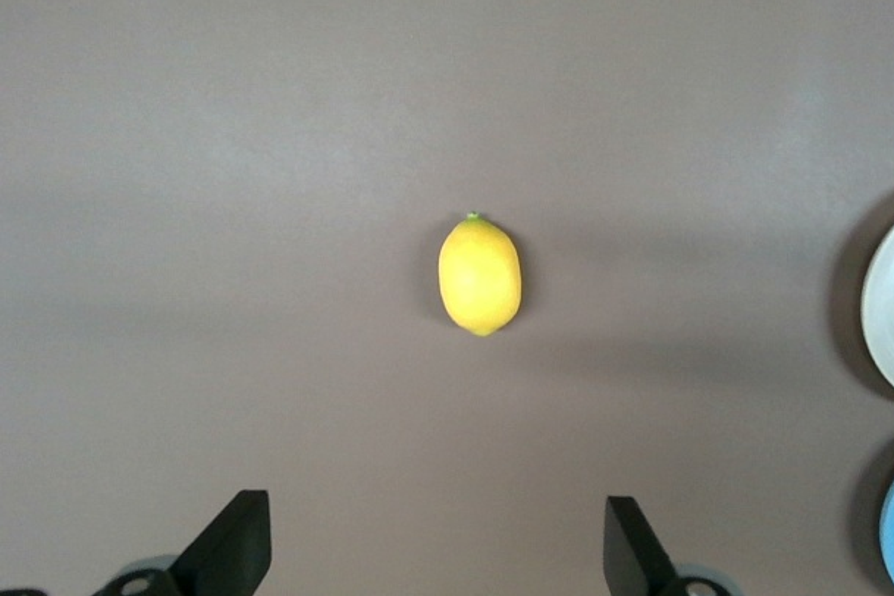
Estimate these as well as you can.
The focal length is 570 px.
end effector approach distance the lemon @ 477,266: 26 centimeters.
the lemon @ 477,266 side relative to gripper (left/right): Right.
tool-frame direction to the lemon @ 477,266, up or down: Up.
